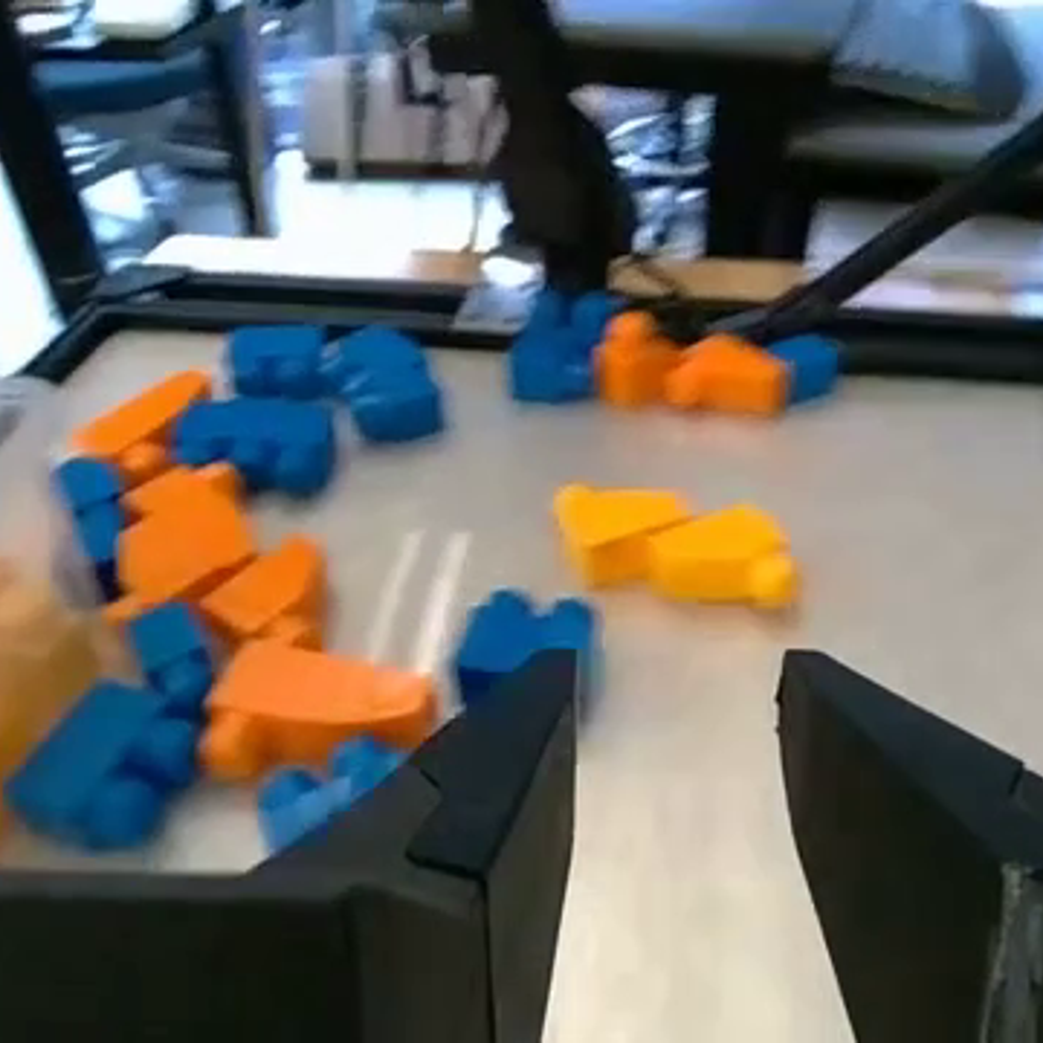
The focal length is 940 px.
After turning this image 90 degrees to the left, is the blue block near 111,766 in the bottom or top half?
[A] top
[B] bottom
B
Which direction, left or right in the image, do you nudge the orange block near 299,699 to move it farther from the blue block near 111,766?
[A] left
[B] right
B
